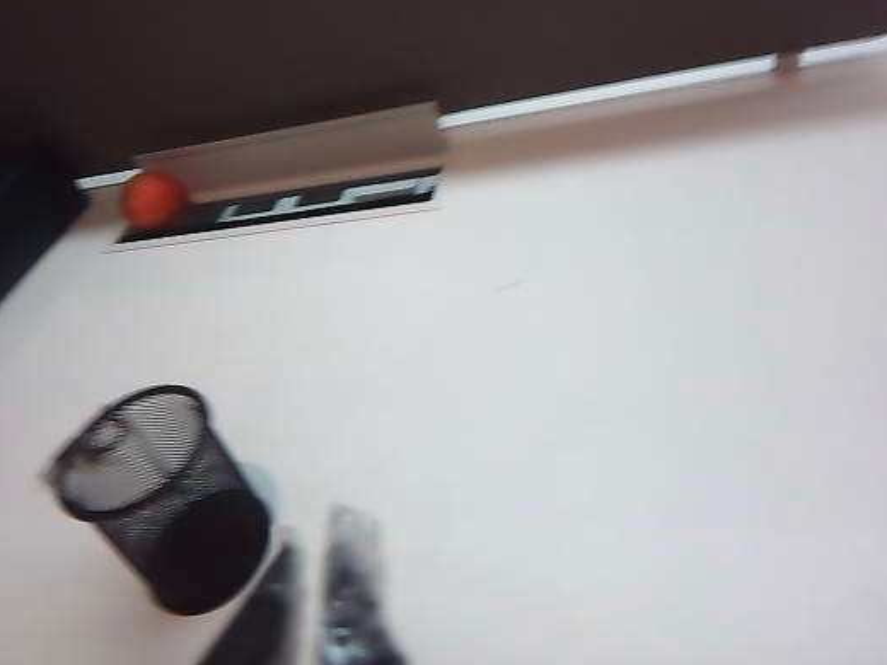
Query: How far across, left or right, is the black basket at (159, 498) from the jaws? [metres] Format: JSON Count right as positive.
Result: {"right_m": -0.113}
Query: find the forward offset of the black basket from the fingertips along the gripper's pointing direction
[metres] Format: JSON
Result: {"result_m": 0.209}
